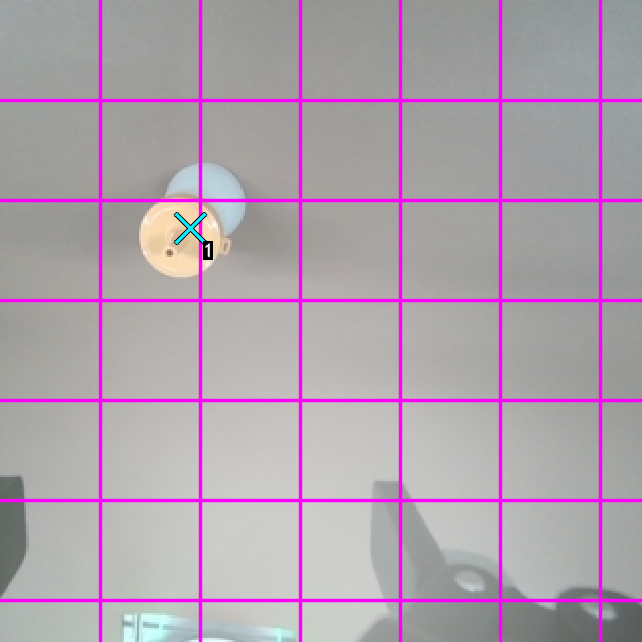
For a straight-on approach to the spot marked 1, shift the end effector 2cm to the left and 7cm up.
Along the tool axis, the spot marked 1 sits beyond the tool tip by 22cm.
